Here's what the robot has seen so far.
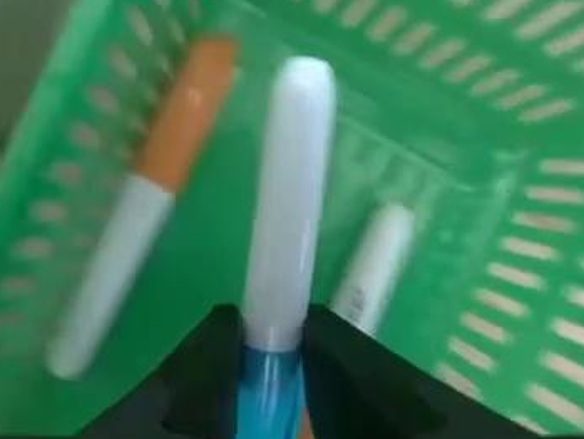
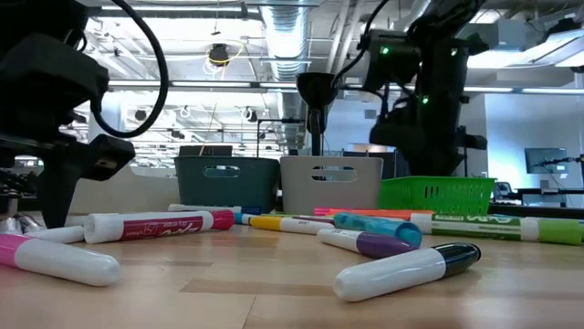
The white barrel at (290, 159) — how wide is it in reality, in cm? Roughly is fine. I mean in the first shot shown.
1
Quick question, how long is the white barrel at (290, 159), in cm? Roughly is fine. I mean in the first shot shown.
5
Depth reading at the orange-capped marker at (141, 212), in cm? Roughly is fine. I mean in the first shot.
12
